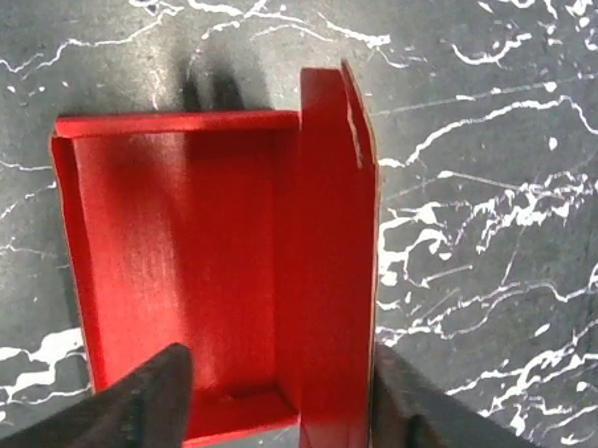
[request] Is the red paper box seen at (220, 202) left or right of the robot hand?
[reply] Left
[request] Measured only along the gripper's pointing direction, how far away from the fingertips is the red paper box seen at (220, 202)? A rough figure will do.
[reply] About 9 cm
